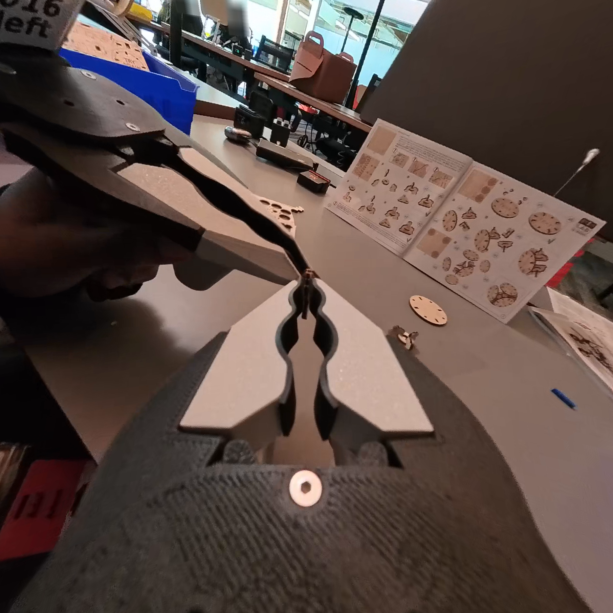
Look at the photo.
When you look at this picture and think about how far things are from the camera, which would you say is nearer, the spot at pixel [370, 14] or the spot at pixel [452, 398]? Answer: spot at pixel [452, 398]
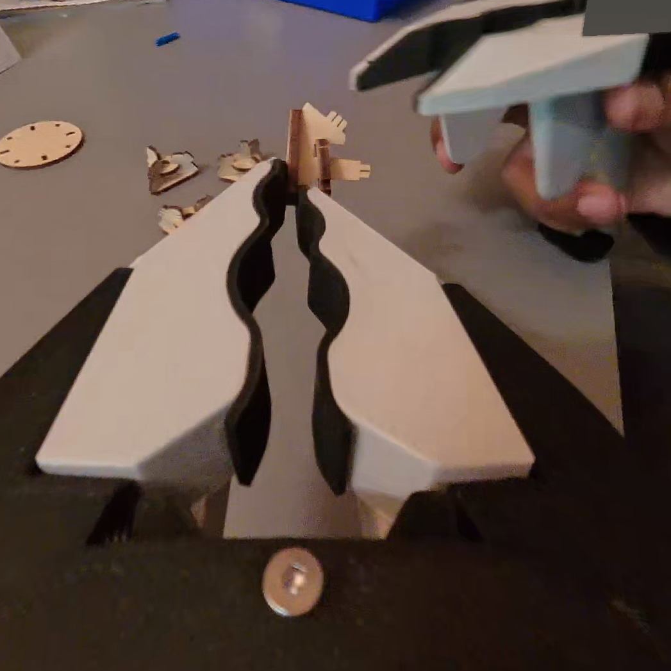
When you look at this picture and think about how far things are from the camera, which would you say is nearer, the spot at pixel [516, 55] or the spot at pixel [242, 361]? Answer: spot at pixel [242, 361]
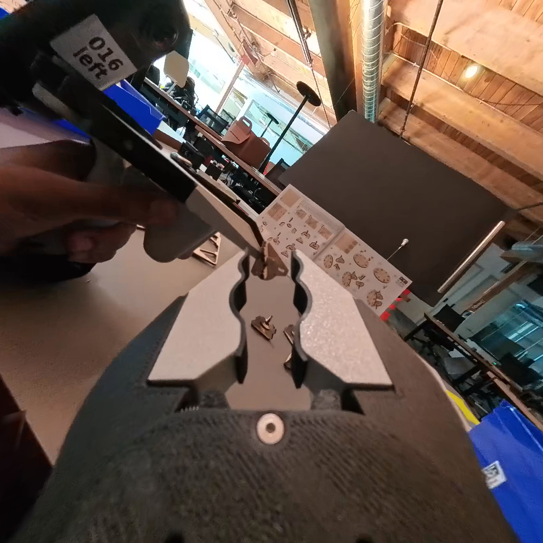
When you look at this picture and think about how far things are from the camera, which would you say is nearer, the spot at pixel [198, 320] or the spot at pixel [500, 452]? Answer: spot at pixel [198, 320]
